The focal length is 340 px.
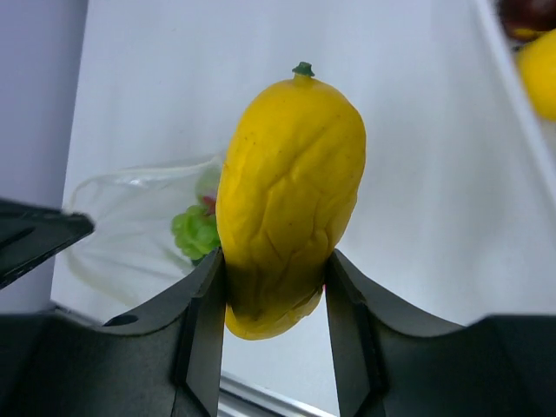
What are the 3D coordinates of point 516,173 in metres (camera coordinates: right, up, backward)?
(0.227, 0.038, -0.325)

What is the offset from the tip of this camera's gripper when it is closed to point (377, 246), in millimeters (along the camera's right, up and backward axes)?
(110, -19, -234)

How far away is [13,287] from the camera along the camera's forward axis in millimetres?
666

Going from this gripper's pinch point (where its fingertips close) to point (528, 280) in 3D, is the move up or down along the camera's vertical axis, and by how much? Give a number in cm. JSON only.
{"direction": "down", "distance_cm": 4.4}

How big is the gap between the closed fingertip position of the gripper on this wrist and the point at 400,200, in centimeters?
26.4

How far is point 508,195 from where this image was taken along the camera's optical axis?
0.33 meters

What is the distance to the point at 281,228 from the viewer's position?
0.370ft

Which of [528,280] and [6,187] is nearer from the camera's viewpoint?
[528,280]

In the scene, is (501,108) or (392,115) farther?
(392,115)

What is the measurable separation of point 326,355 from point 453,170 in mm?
253

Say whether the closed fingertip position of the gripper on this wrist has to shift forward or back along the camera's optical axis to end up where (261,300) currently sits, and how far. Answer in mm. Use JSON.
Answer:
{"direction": "back", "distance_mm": 19}

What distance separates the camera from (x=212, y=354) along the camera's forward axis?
0.340 feet

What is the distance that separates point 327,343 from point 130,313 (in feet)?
1.18

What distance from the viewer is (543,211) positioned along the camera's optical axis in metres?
0.31

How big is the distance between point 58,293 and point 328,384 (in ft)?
1.90

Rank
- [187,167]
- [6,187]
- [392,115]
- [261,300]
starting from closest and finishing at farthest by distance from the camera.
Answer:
[261,300] → [392,115] → [187,167] → [6,187]

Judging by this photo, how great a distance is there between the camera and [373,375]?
0.231 ft

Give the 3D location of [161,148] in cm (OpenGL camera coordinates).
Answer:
(-19.9, 10.5, -56.2)

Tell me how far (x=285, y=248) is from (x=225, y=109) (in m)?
0.43

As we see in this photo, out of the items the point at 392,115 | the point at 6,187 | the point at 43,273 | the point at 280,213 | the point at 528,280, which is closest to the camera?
the point at 280,213

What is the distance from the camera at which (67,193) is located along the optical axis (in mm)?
689

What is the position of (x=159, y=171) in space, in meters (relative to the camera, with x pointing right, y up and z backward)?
(-0.201, 0.067, -0.560)

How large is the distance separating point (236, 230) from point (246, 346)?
0.38 meters

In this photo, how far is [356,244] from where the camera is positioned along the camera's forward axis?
1.294 feet

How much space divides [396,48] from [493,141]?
5.96 inches

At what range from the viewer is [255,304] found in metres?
0.13
